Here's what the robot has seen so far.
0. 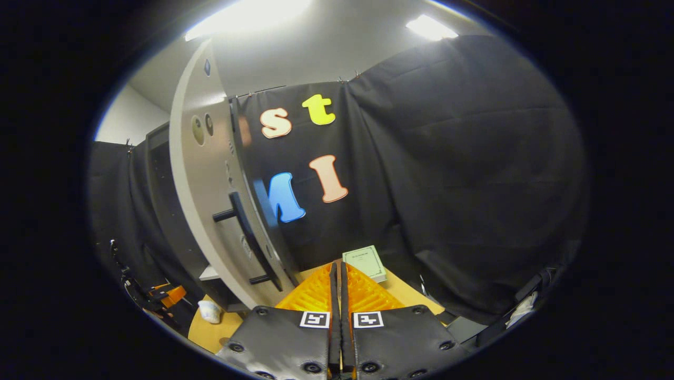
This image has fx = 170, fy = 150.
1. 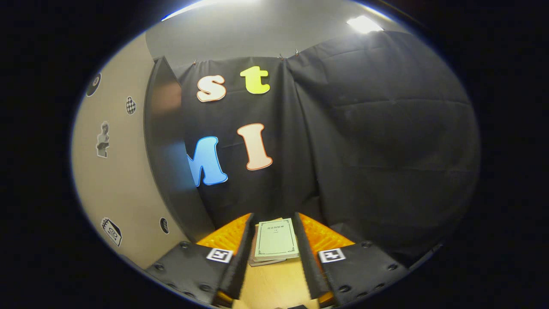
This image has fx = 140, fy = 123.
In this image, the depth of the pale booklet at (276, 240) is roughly 46.5 cm.
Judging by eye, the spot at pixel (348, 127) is 64.6 cm from the camera.
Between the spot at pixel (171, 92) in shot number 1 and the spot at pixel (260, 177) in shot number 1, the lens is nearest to the spot at pixel (171, 92) in shot number 1.
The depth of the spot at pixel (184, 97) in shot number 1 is 65.0 cm.
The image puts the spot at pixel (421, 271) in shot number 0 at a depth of 106.3 cm.
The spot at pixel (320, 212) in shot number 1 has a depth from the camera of 94.5 cm.
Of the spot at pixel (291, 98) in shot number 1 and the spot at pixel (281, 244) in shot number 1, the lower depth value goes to the spot at pixel (281, 244) in shot number 1.
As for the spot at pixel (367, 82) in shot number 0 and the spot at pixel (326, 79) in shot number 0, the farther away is the spot at pixel (326, 79) in shot number 0.
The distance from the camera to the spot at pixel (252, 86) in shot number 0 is 93.3 cm.
